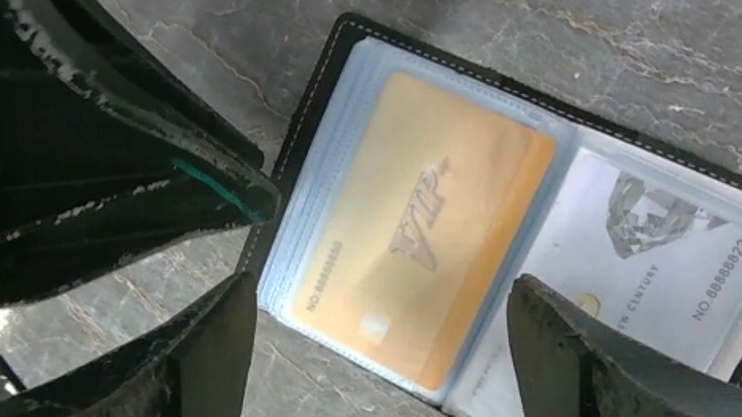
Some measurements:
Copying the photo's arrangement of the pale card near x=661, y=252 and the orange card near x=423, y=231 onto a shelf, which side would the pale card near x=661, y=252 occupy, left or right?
Right
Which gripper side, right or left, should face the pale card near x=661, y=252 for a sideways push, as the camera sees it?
Right
